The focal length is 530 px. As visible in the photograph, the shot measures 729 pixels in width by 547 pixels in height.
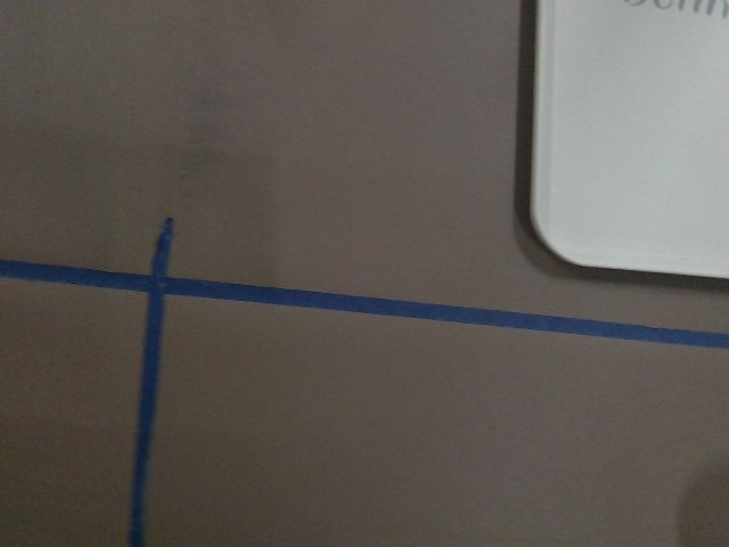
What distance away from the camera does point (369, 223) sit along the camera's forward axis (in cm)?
32.4

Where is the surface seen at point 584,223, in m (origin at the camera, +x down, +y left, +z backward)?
(-0.034, -0.140, -0.338)

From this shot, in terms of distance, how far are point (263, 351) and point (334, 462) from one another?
0.254 feet

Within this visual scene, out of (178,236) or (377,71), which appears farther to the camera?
(377,71)

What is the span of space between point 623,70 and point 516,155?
9.9cm

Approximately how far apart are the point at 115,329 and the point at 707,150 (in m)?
0.393

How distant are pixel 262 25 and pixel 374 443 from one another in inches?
10.38

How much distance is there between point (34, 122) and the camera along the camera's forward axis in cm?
30.6

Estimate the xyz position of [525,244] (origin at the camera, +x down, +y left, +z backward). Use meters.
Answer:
(-0.020, -0.101, -0.334)

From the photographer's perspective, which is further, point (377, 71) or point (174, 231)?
point (377, 71)

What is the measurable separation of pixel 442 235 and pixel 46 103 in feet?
0.808

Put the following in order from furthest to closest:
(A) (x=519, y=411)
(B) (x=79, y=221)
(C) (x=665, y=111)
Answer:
(C) (x=665, y=111)
(A) (x=519, y=411)
(B) (x=79, y=221)

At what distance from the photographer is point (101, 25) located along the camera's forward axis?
314 millimetres

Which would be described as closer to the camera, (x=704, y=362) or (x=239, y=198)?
(x=239, y=198)

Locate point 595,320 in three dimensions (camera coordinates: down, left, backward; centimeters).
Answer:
(2.8, -14.6, -33.6)

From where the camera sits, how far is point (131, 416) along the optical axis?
0.988 ft

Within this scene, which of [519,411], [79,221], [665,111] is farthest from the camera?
[665,111]

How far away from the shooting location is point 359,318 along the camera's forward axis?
320 millimetres

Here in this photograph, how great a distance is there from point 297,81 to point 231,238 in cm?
10.5

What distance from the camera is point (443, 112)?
13.17 inches

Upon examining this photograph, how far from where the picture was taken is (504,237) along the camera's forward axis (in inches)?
13.08

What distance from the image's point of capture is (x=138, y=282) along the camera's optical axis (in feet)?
1.001

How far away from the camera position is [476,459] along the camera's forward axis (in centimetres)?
32.2
